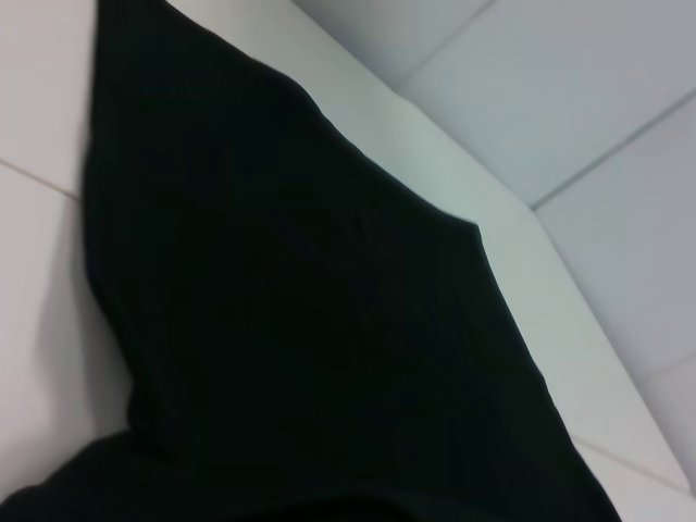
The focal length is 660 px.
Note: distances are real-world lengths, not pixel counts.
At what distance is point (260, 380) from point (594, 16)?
85.5 cm

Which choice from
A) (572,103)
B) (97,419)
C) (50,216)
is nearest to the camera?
(97,419)

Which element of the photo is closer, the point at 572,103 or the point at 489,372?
the point at 489,372

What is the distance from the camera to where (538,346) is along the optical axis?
754 mm

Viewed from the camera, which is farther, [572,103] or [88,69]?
[572,103]

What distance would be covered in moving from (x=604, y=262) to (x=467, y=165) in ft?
0.906

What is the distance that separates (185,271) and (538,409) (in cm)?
39.5

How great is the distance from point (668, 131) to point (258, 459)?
0.992 meters

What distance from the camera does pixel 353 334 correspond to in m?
0.447

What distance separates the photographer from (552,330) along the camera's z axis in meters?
0.836

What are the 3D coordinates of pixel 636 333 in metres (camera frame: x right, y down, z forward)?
(0.446, 0.103, 1.009)

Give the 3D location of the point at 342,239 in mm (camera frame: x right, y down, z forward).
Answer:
(1, -20, 522)

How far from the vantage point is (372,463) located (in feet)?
1.235

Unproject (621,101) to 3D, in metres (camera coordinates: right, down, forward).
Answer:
(0.444, -0.259, 1.058)

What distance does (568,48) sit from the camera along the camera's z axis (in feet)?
3.270

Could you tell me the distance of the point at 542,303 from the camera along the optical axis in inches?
34.31

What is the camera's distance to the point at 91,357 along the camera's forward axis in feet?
0.916

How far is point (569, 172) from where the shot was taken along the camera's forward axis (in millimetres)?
1141

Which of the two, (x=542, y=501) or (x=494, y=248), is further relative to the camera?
(x=494, y=248)

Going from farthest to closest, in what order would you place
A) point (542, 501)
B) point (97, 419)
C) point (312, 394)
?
point (542, 501) > point (312, 394) > point (97, 419)

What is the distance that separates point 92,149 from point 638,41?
0.901 meters

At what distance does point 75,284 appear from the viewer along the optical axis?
0.297 meters

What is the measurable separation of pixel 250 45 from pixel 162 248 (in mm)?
361
